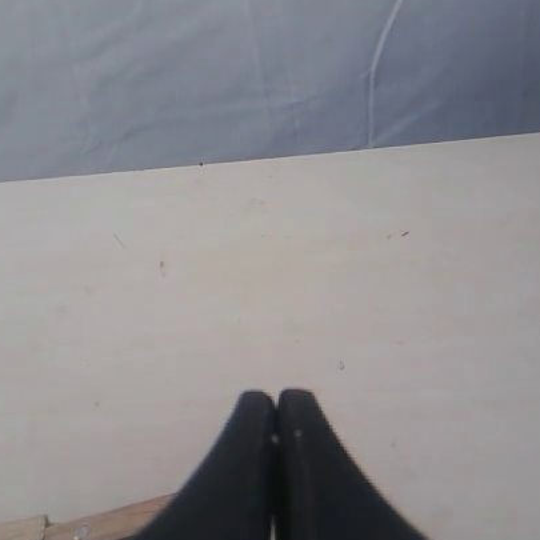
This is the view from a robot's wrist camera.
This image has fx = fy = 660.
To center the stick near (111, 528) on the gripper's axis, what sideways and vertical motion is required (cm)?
left: 7.9 centimetres / down: 15.7 centimetres
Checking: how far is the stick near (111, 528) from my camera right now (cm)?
~31.8 centimetres
